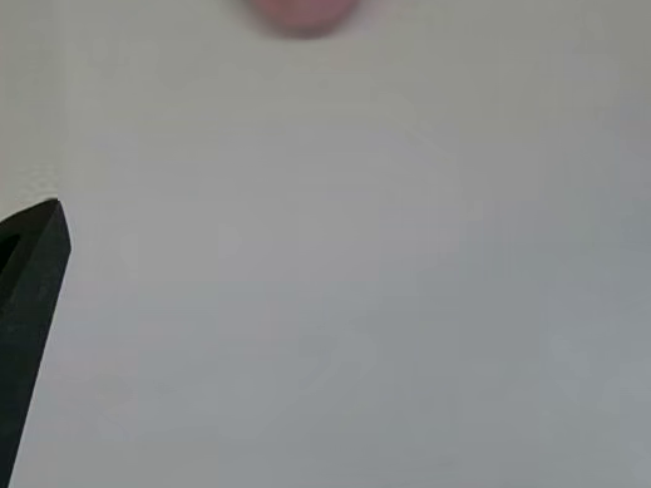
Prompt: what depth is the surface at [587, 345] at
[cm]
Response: Estimated at 33.2 cm.

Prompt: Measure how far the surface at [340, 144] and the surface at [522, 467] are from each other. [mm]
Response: Straight line: 152 mm.

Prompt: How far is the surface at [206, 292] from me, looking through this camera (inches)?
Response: That's 13.3 in.

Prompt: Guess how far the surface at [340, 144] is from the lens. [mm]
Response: The camera is 347 mm from the surface at [340, 144].

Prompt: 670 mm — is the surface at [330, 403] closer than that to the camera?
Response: Yes

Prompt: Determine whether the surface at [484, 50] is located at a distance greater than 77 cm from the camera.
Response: No

